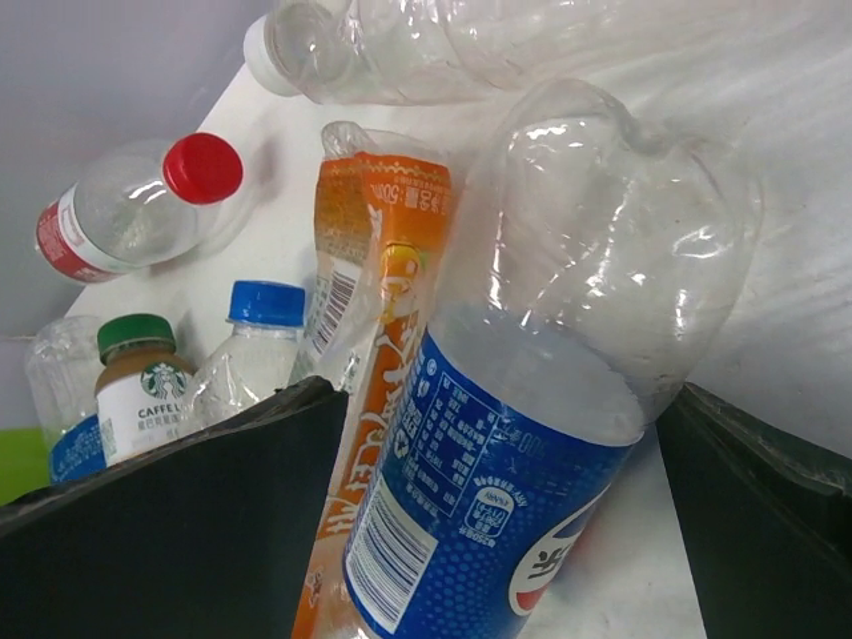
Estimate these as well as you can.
(1) If the image is turned a quarter turn clockwise, does the blue cap near (266, 302) end up lower or higher than the bottle near (128, 218)?
Solution: lower
(2) Which side of the bottle near (128, 218) do I put my fingers on to slide it closer to the gripper, right or left, in the camera view?
Solution: left
